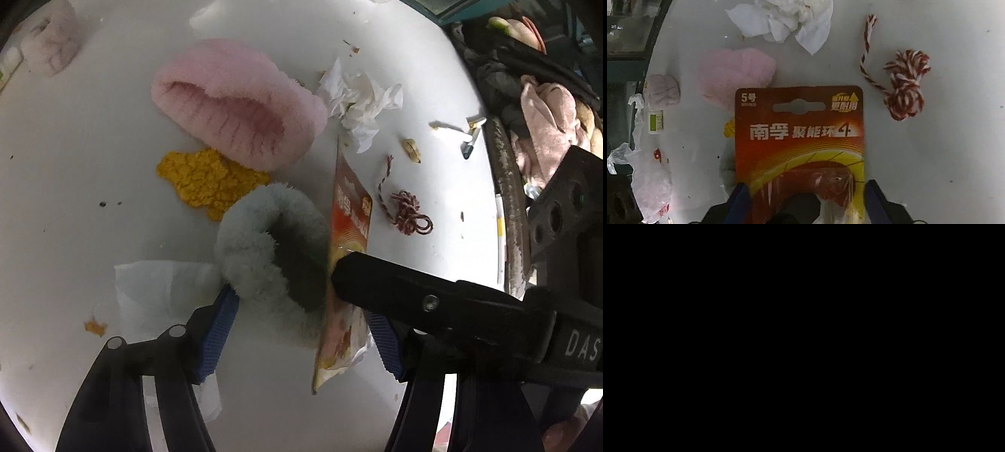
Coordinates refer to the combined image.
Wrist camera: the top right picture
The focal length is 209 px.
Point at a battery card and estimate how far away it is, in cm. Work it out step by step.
Position in the image: (800, 162)
Edge pixels: (735, 175), (864, 172)
Span in the image = sqrt((864 - 735)^2 + (175 - 172)^2) = 129 px
True span ≈ 8.2 cm
Distance from the camera = focal length * true span / span in the image = 209 * 8.2 / 129 = 13.3 cm
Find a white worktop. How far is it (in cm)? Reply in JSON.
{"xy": [961, 148], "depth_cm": 9.8}
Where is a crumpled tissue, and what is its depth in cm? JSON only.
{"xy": [790, 9], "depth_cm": 12.3}
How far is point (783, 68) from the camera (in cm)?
16.1
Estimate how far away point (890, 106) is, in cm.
10.4
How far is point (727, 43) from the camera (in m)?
0.198
